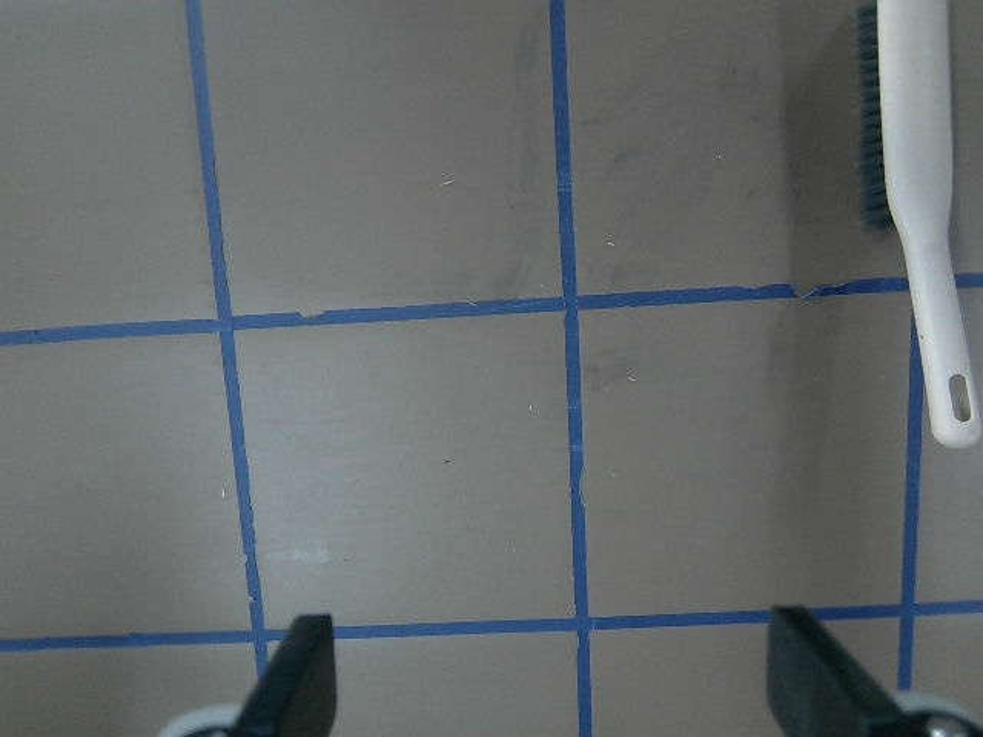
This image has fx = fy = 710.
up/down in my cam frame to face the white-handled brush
up

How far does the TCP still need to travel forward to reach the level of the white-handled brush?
11.1 inches

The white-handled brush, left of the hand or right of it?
right

